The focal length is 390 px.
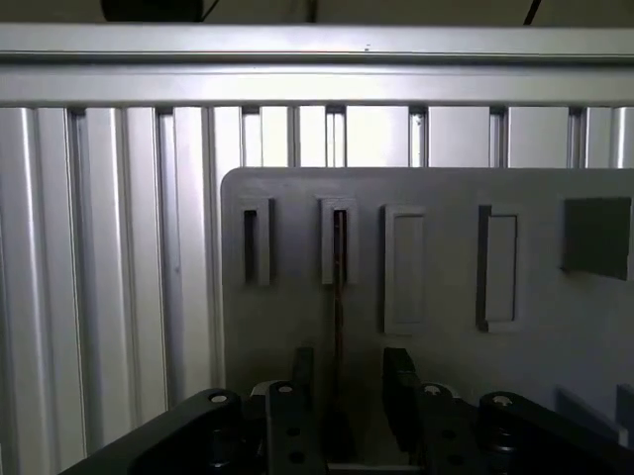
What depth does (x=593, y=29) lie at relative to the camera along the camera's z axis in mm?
186

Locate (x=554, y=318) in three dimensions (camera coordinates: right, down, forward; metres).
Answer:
(0.114, 0.037, 0.187)

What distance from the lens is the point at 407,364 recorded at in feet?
0.459

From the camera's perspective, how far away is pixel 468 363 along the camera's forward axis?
0.610ft

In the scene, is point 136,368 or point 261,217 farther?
point 136,368

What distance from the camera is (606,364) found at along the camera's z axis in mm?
190

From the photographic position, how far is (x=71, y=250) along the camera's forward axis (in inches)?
7.15

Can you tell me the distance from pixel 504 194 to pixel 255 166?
117 millimetres

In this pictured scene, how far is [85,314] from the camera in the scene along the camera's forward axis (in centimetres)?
18.5

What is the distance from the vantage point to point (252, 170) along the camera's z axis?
17.5cm

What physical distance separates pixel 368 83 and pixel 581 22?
0.110 m

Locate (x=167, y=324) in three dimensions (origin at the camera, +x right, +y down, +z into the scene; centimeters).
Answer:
(-7.2, 4.0, 18.7)

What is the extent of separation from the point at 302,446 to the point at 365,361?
104 mm

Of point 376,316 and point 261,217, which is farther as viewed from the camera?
point 376,316

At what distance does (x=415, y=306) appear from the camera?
0.578ft

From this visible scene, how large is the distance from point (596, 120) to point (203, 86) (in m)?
0.190
